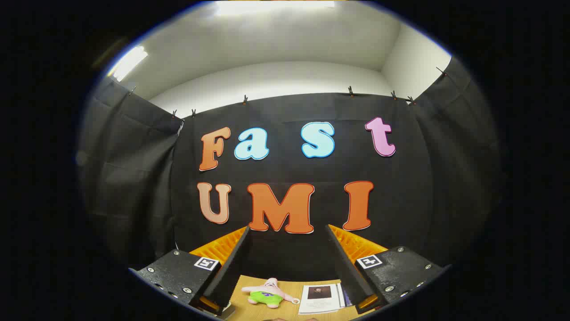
Q1. What is the true 3D distance from the point at (x=189, y=157) to the point at (x=264, y=84)?
A1. 1391 millimeters

Q2. Tell me the distance from the camera to the point at (x=264, y=84).
A2. 1596 millimeters

Q3. Of the two, the point at (x=189, y=157) and the point at (x=402, y=184), which one is farther back?
A3. the point at (x=189, y=157)

Q4. Taking 1800 millimeters as the threshold, is the point at (x=263, y=235) beyond it from the camera? Write 1 for yes and 0 for no.
A4. 0

Q5. What's the depth of the point at (x=277, y=167) in this frame?
A5. 828 millimeters

Q6. How far back from the lens is the point at (x=329, y=78)?
A6. 1632 millimeters

Q7. How far does the camera sit from the point at (x=373, y=90)?
A7. 1598 millimeters

